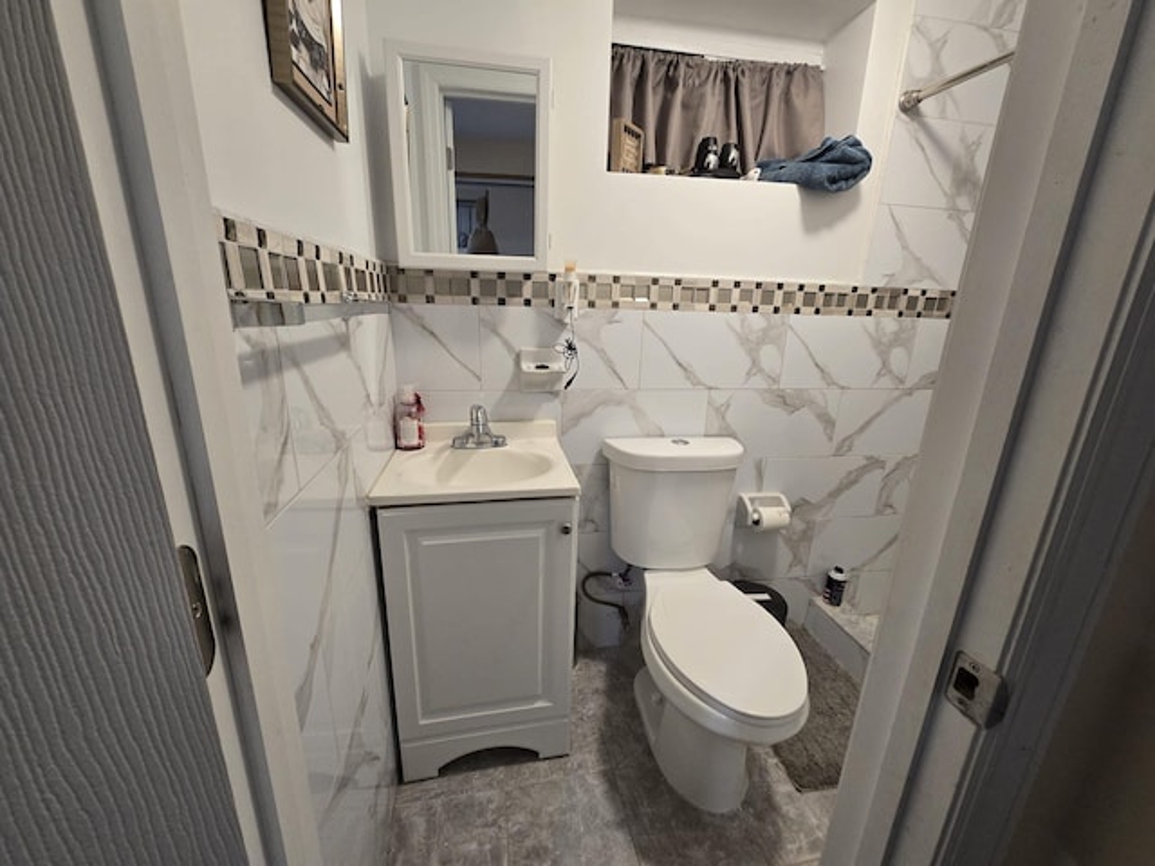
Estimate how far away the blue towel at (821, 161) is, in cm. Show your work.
Edges: (758, 181), (862, 142)
Physical size ~ 34.9 cm
Size in pixels = sqrt((862 - 758)**2 + (181 - 142)**2) = 111 px
Focal length ~ 470 px
Depth = focal length * physical size / size in pixels = 470 * 34.9 / 111 = 147.8 cm
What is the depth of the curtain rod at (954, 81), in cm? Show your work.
Edges: (898, 107), (1014, 50)
Physical size ~ 38.1 cm
Size in pixels = sqrt((1014 - 898)**2 + (107 - 50)**2) = 129 px
Depth = focal length * physical size / size in pixels = 470 * 38.1 / 129 = 138.8 cm
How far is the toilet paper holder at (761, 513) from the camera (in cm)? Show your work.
Edges: (737, 515), (791, 515)
Physical size ~ 19.8 cm
Size in pixels = 791 - 737 = 54 px
Depth = focal length * physical size / size in pixels = 470 * 19.8 / 54 = 172.3 cm
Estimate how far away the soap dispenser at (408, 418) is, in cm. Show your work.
Edges: (408, 385), (408, 451)
Physical size ~ 20.2 cm
Size in pixels = 451 - 385 = 66 px
Depth = focal length * physical size / size in pixels = 470 * 20.2 / 66 = 143.8 cm
